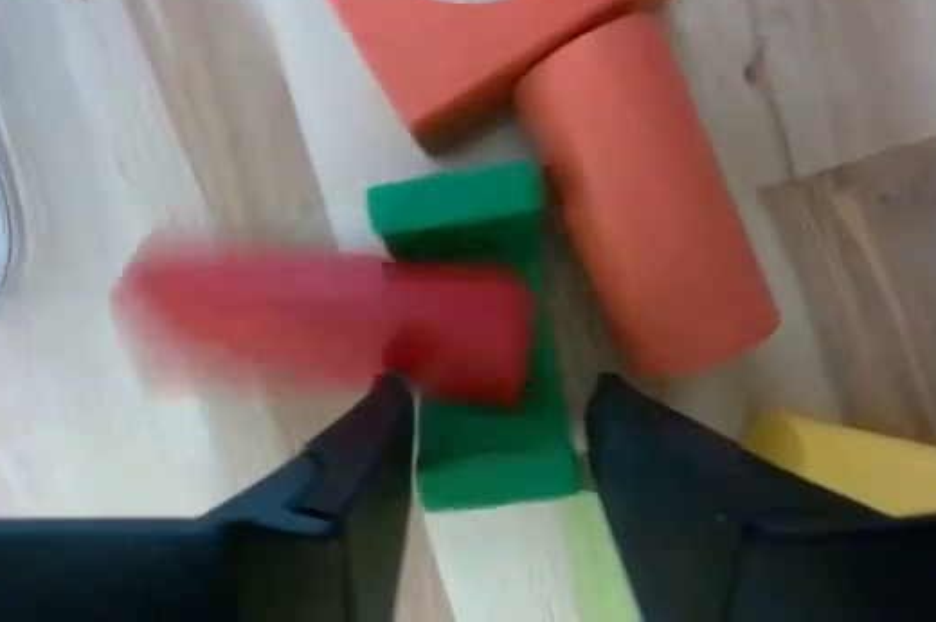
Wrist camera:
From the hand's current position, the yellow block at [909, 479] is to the right.
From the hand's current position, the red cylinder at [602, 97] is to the right.
